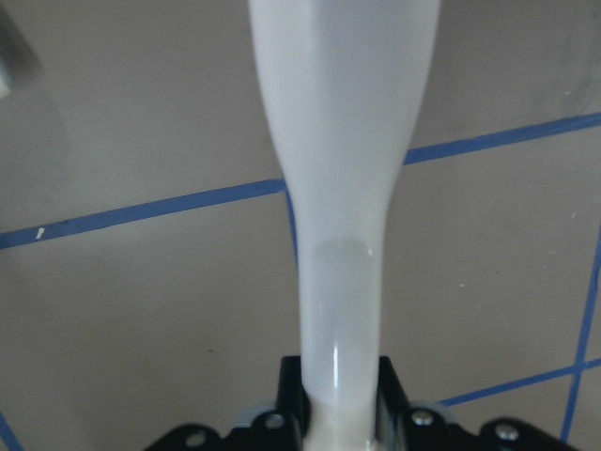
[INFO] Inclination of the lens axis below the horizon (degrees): 63
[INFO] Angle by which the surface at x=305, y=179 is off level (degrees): 54
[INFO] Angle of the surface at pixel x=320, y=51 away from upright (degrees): 57
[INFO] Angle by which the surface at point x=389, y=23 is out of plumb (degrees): 88
